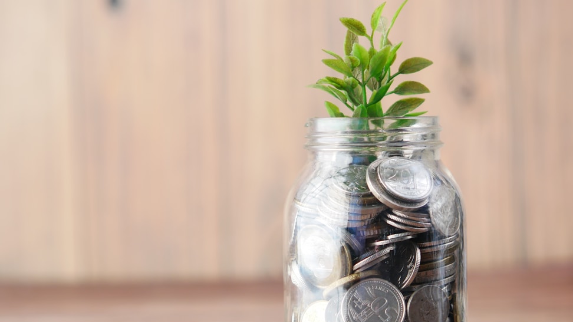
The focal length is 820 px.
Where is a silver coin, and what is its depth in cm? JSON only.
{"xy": [385, 194], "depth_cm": 34.4}
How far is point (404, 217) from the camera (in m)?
0.34
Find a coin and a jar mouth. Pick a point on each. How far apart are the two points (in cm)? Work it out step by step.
Coin: at (321, 255), depth ≈ 35.9 cm
Jar mouth: at (373, 133), depth ≈ 36.5 cm
Gap in the image plane ≈ 5.9 cm
Depth gap = 36.5 - 35.9 = 0.6 cm
Straight-line distance = √(gap in the image plane² + depth gap²) = √(5.9² + 0.6²) = 5.9 cm
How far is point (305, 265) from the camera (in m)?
0.37
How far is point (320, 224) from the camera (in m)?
0.36
